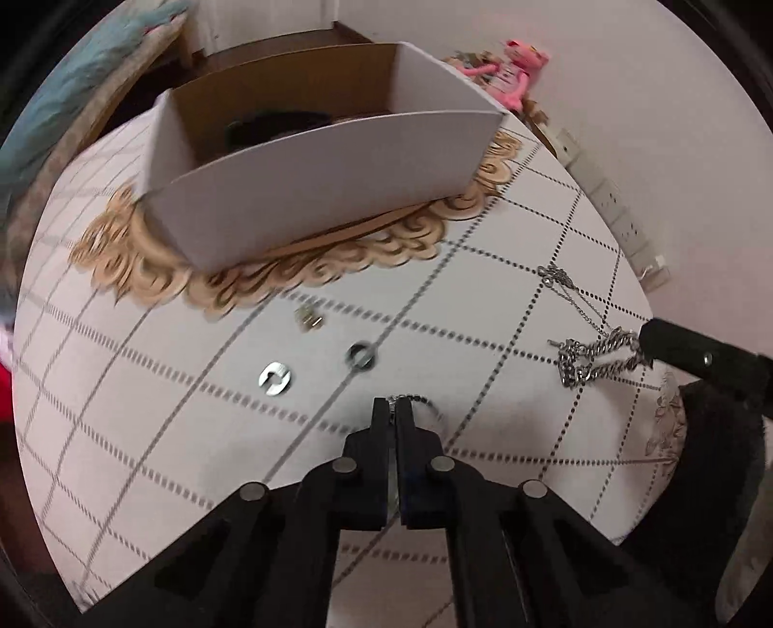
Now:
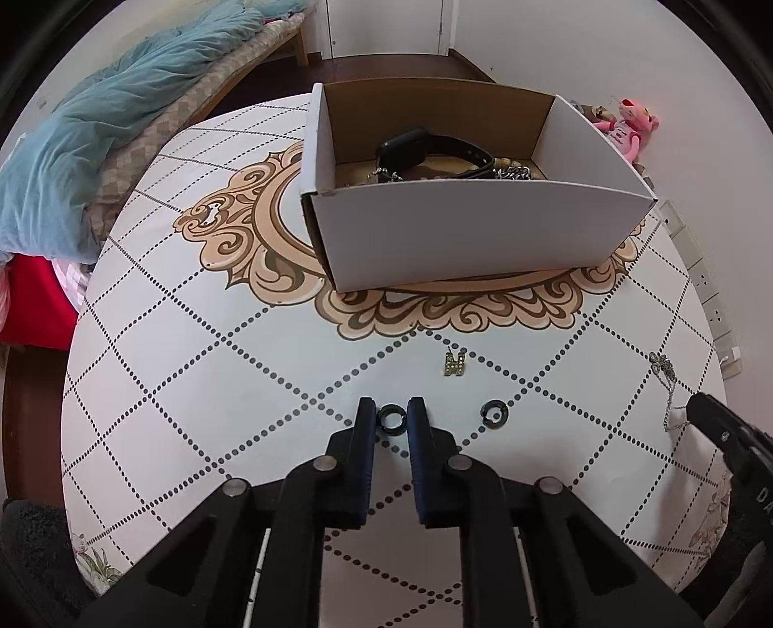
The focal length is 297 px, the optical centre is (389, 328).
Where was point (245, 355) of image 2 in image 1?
[138, 360]
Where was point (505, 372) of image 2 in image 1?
[366, 314]
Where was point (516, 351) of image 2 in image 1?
[374, 291]
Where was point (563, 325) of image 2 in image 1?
[425, 256]
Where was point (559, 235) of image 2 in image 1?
[397, 169]
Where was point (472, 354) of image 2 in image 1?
[329, 304]
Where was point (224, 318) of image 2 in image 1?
[117, 331]
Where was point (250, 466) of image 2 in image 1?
[163, 459]
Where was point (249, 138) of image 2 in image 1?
[124, 157]
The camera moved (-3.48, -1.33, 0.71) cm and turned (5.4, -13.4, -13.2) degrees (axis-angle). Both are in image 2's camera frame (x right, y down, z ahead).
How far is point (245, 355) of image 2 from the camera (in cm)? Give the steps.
In image 1: (138, 360)
Lens distortion: too large to triangulate
Depth ~ 14.2 cm
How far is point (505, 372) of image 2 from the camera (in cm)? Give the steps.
In image 1: (366, 314)
Lens distortion: too large to triangulate
Depth ~ 13.9 cm
